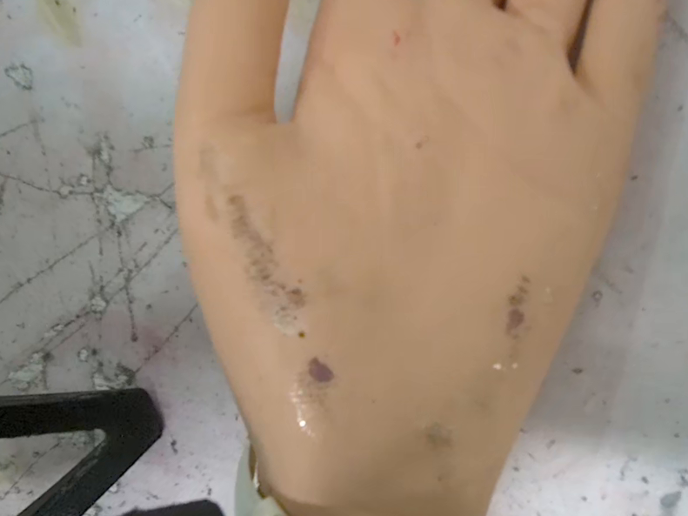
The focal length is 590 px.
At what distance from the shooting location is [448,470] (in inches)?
4.25

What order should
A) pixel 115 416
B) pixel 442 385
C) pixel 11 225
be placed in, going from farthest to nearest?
pixel 11 225 → pixel 115 416 → pixel 442 385

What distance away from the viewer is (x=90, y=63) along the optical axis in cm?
18.2

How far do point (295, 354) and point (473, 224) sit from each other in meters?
0.040

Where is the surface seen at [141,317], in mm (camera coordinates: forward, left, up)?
(181, 60, -17)

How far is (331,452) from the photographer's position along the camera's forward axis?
0.107 meters

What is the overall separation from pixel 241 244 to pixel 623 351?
0.286ft

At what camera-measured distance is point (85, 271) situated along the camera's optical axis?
18.8cm

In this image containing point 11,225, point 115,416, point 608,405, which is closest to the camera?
point 608,405

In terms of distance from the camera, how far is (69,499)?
16.7 cm

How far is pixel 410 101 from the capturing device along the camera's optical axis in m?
0.110

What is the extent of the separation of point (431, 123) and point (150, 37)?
99 millimetres

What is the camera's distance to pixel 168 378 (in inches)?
7.03

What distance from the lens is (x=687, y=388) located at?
4.81 inches

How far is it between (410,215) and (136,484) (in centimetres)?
13.4

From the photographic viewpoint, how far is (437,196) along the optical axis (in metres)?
0.108

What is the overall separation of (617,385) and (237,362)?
8.5 cm

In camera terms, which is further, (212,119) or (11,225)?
(11,225)

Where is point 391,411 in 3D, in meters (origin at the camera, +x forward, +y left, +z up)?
(0.107, -0.009, -0.027)

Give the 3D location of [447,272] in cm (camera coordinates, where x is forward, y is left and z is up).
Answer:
(10.7, -2.0, -0.3)

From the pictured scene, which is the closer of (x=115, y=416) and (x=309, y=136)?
(x=309, y=136)

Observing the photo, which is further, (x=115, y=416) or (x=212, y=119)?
(x=115, y=416)

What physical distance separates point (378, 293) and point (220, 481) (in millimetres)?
97
